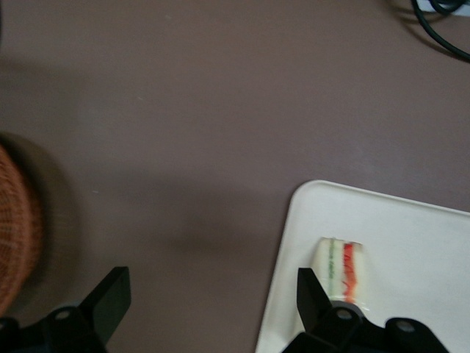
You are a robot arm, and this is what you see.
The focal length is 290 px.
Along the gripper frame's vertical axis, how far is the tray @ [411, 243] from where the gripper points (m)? 0.051 m down.
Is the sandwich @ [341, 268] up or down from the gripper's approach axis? Down.
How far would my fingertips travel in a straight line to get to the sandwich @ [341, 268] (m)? 0.206 m.
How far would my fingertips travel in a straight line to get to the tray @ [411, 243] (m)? 0.281 m.
